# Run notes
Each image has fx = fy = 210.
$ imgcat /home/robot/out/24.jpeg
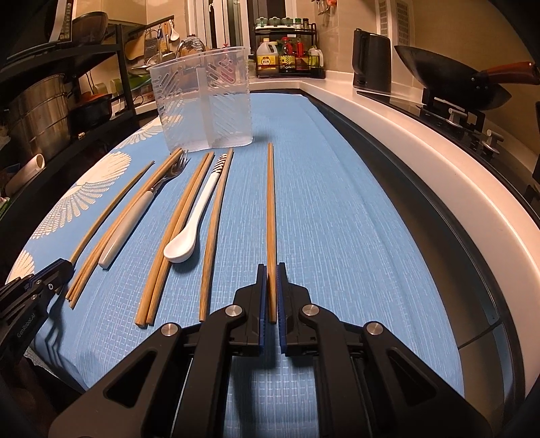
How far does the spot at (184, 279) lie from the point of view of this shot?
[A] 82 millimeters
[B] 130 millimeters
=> [B]
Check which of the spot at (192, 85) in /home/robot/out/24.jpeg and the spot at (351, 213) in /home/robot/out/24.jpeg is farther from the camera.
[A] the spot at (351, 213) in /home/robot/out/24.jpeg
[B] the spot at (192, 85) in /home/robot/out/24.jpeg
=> [B]
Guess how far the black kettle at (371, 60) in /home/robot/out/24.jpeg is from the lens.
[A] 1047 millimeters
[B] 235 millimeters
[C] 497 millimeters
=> [C]
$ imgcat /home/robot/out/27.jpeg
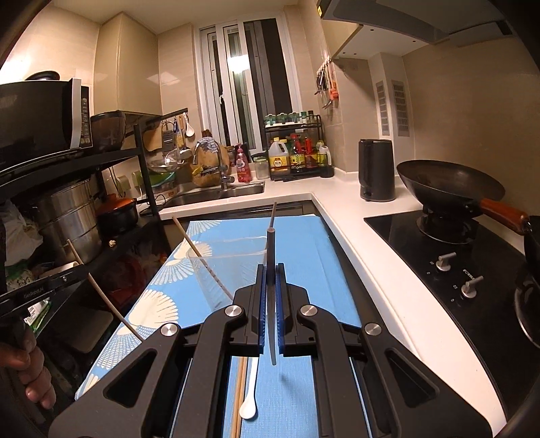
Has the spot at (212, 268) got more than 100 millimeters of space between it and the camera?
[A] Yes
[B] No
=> [A]
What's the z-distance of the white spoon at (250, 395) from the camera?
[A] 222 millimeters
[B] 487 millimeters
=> [A]
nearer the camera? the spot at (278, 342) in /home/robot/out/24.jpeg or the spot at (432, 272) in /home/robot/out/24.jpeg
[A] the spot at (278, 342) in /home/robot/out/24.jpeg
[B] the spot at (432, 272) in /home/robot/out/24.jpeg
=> [A]
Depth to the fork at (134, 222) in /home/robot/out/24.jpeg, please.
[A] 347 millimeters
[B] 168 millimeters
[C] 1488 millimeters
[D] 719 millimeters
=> [B]
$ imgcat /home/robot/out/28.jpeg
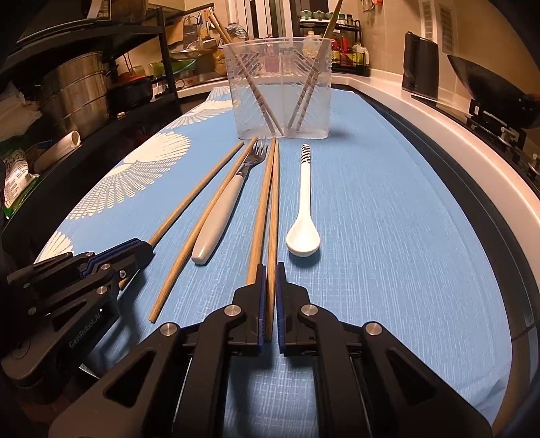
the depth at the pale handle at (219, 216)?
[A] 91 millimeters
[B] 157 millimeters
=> [B]
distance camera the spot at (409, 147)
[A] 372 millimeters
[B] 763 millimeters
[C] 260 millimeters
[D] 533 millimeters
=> [C]
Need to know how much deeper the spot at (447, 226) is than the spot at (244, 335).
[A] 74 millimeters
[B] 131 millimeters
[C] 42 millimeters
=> [A]
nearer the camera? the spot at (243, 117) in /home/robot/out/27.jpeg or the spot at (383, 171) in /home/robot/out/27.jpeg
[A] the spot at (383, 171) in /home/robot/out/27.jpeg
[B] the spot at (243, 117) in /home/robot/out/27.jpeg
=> [A]
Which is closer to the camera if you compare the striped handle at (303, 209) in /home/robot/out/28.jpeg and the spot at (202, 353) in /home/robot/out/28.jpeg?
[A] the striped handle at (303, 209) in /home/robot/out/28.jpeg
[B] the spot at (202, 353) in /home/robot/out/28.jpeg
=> [B]
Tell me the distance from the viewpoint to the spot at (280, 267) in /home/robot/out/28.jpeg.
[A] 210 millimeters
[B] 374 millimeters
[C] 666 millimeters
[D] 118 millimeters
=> [D]
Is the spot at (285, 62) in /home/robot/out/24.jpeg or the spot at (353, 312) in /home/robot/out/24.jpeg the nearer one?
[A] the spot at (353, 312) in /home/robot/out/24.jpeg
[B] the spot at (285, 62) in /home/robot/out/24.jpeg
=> [A]
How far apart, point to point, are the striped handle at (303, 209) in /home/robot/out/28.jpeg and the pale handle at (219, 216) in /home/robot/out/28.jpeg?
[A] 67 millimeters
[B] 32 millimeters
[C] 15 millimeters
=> [A]
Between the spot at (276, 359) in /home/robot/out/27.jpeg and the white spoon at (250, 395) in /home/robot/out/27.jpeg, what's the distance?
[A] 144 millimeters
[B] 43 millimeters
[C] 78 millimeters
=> [C]
